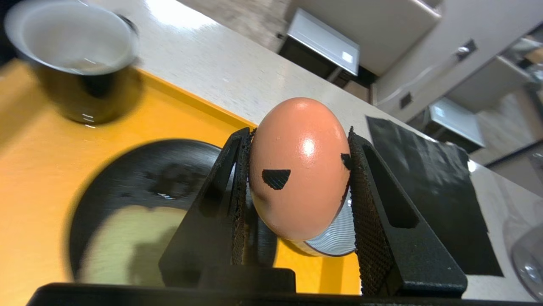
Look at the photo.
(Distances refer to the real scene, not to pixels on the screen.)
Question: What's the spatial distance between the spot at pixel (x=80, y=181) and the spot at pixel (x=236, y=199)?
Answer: approximately 10.2 in

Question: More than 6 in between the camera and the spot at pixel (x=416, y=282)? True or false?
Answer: false

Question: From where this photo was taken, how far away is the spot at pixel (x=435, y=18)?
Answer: approximately 64.3 in

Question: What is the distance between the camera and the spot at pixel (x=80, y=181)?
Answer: approximately 10.7 in

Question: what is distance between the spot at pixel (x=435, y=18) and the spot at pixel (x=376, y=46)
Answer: approximately 14.1 in

